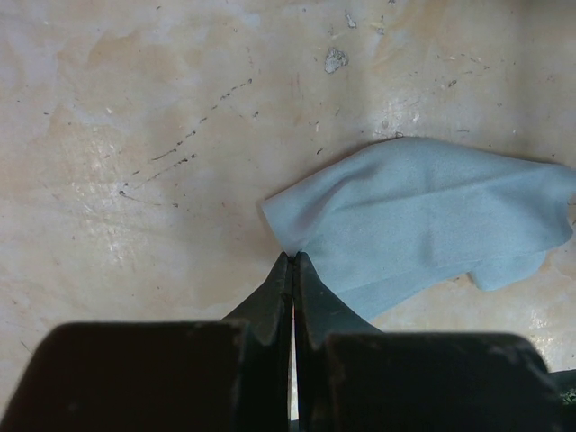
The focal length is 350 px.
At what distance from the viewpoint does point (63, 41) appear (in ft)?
0.401

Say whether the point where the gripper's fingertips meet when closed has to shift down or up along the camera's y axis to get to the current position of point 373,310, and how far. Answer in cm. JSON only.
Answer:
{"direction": "down", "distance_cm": 2.4}

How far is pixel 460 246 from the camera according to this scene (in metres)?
0.151

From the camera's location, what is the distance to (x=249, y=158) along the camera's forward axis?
0.139 m

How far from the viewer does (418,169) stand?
0.140 meters

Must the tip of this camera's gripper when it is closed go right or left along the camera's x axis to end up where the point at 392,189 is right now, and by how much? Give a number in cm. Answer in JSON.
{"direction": "right", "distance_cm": 4.0}

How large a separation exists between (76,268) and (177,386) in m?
0.140

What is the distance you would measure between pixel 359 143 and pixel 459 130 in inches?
1.66

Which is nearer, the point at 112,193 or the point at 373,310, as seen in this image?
the point at 112,193

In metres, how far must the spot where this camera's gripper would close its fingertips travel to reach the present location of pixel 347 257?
0.023

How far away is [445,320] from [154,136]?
0.155m

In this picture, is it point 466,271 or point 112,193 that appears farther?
point 466,271

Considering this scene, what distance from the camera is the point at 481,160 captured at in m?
0.141

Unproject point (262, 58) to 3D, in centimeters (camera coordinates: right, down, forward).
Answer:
(-1.1, -5.9, 13.0)

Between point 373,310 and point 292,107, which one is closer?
point 292,107

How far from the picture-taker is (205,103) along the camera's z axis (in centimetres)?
13.2

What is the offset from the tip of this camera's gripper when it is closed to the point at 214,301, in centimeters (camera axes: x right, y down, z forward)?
(-3.5, 1.9, 0.6)

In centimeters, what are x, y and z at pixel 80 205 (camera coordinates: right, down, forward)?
(-8.4, -0.4, 13.8)

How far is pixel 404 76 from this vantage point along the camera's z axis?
136 mm

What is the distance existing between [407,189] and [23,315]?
170 millimetres

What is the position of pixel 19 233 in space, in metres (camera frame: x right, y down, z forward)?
(-0.109, 0.007, 0.139)

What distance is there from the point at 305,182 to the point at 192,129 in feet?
0.159

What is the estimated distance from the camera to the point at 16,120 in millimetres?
128

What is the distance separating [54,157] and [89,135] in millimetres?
16

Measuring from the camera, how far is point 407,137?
14.2cm
